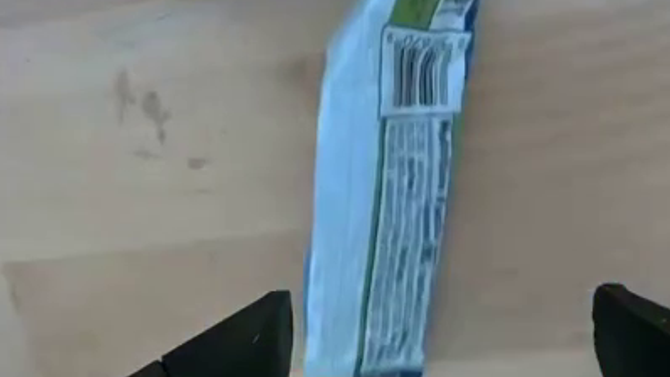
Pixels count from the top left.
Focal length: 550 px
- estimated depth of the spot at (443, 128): 4.9 inches
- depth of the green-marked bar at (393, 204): 5.0 inches
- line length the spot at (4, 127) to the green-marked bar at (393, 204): 4.9 inches
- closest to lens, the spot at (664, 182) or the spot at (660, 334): the spot at (660, 334)
